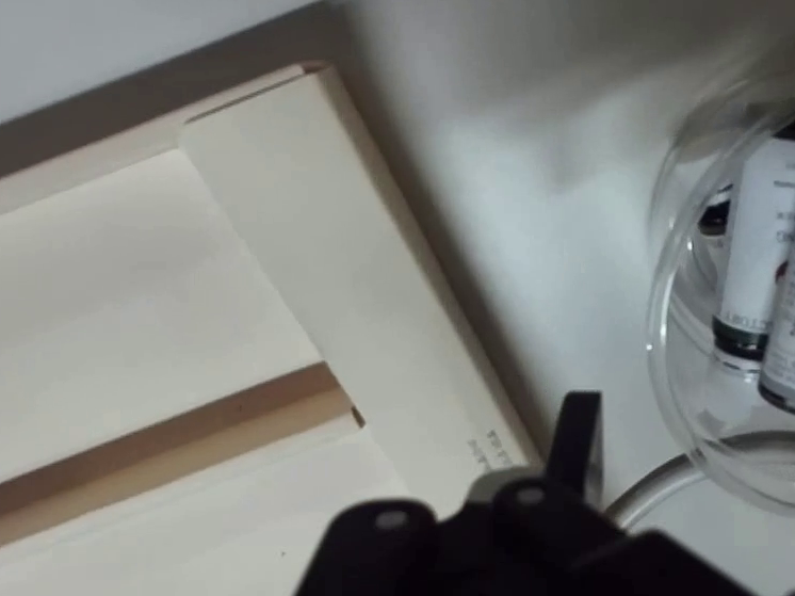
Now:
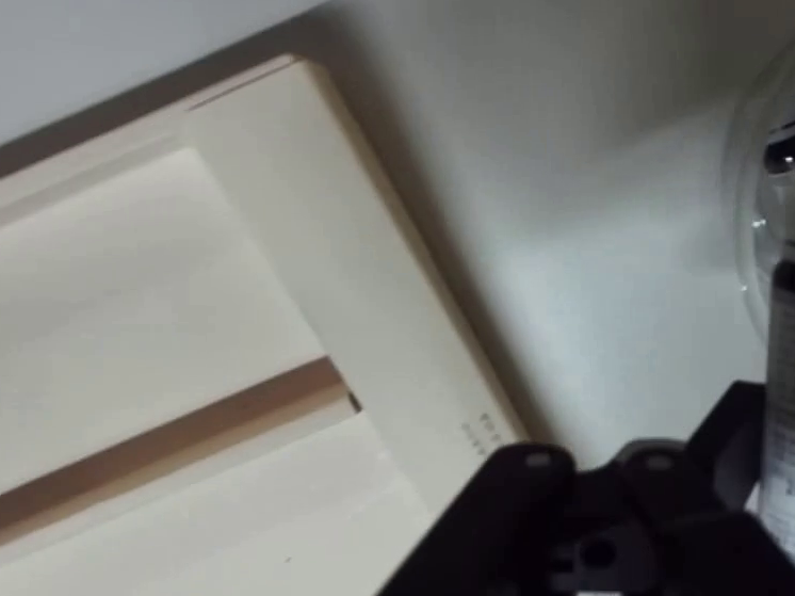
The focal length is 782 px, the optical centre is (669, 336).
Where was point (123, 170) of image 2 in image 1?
[110, 171]
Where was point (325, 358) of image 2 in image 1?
[322, 364]
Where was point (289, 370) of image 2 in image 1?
[284, 374]
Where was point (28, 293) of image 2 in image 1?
[7, 291]
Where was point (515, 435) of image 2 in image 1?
[523, 454]
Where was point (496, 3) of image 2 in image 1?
[515, 5]
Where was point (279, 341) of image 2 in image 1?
[276, 345]
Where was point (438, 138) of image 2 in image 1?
[448, 143]
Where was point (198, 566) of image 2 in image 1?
[190, 559]
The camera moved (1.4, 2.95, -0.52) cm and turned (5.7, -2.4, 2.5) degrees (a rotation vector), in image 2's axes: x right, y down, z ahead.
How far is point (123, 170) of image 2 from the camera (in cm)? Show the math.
Match in image 1: (110, 171)
Lens distortion: small
With the camera's turn undone = (110, 171) rotated by (-5.7, 2.4, -2.5) degrees = (161, 277)
Parallax in y = 277 − 170 = 107 px
Pixels from centre = 277 − 336 = -59 px
Depth = (focal length × move down − pixels from centre × move ahead) / parallax = (782 × 2.95 − (-59) × (-0.52)) / 107 = (2306.9 − 30.68) / 107 = 2276.22 / 107 = 21.3 cm
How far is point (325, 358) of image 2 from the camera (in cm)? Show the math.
Match in image 1: (322, 364)
Lens distortion: small
With the camera's turn undone = (322, 364) rotated by (-5.7, 2.4, -2.5) degrees = (361, 456)
Parallax in y = 456 − 358 = 98 px
Pixels from centre = 456 − 336 = 120 px
Depth = (focal length × move down − pixels from centre × move ahead) / parallax = (782 × 2.95 − 120 × (-0.52)) / 98 = (2306.9 − (-62.4)) / 98 = 2369.3 / 98 = 24.2 cm
